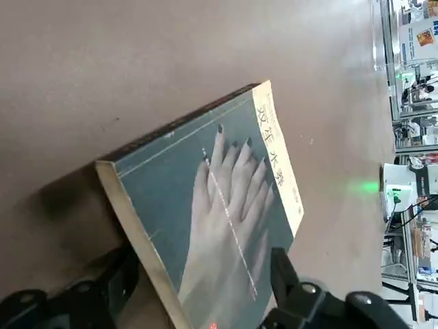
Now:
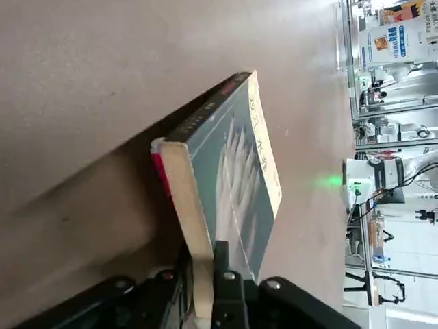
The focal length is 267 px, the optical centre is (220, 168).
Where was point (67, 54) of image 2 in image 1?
[68, 87]
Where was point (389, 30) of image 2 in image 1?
[434, 23]
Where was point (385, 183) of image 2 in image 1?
[429, 190]
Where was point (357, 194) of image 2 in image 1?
[396, 201]
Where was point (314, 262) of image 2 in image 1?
[343, 277]
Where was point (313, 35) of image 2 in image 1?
[345, 35]
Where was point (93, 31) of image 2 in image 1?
[95, 61]
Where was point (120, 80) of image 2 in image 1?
[123, 106]
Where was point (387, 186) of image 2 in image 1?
[432, 193]
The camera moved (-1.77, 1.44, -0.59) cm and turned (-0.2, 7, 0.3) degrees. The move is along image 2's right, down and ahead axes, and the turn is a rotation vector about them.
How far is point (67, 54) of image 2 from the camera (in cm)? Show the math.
In image 1: (68, 87)
Lens distortion: small
With the camera's turn undone = (68, 87) rotated by (0.2, -7, -0.3) degrees = (21, 80)
Disparity in x = 21 - 67 = -46 px
Pixels from centre = 21 - 220 = -199 px
Depth = (focal length * move right - pixels from centre * move ahead) / disparity = (267 * (-1.77) - (-199) * (-0.59)) / (-46) = (-472.59 - 117.41) / (-46) = -590 / (-46) = 12.8 cm
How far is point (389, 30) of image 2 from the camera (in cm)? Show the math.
In image 1: (434, 23)
Lens distortion: small
With the camera's turn undone = (434, 23) rotated by (0.2, -7, -0.3) degrees = (385, 33)
Disparity in x = 385 - 389 = -4 px, too small to triangulate
Estimated depth: about 111.8 cm
